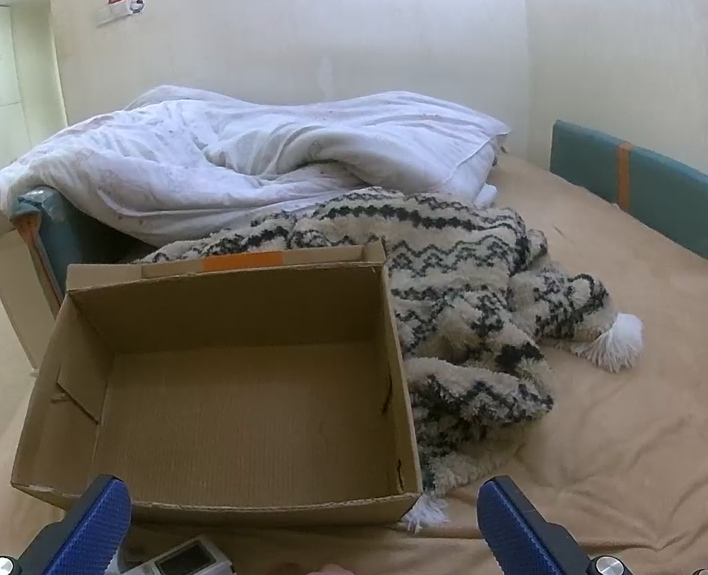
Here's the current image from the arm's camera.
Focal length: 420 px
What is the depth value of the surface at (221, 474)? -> 309 mm
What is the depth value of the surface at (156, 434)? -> 332 mm
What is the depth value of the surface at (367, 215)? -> 578 mm
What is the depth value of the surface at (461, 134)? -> 1143 mm
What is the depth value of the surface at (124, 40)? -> 1409 mm
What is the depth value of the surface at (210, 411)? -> 350 mm
